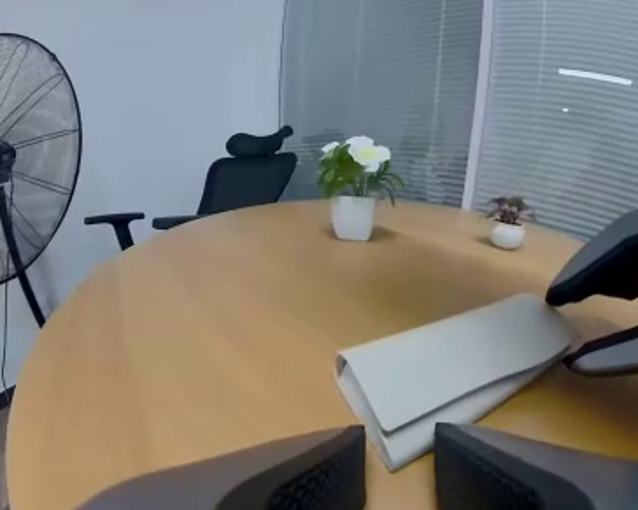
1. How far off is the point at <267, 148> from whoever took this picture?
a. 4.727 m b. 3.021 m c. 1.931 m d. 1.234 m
d
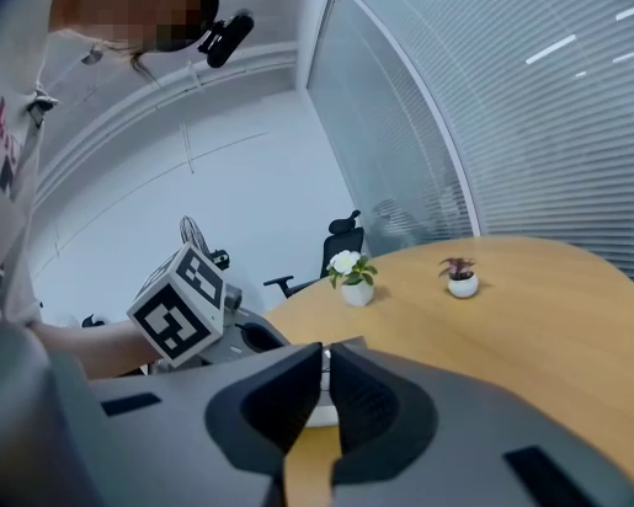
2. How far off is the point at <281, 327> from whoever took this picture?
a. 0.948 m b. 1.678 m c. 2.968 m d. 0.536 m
d
